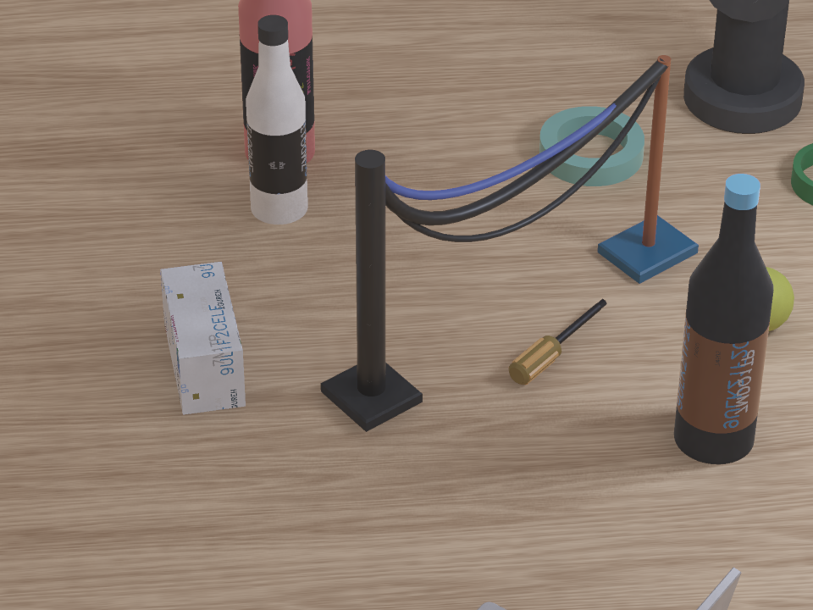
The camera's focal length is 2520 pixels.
The screwdriver @ <546, 350> has a depth from the camera of 2.44 metres.
Measured from the camera, the closer of the box @ <202, 338> and pixel <228, 30> is the box @ <202, 338>.
From the box @ <202, 338> to the screwdriver @ <546, 350> it is 0.33 metres.
The bottle @ <725, 336> is at a depth of 2.26 metres.
Going straight from the bottle @ <725, 336> to pixel <31, 219> covers 0.78 metres.
The photo places pixel <746, 375> at a depth of 2.29 metres.
Between pixel <340, 498> and pixel <228, 30>, the distance is 0.78 metres.
The segment joining pixel <310, 39> and pixel <221, 279> has a length of 0.31 metres.
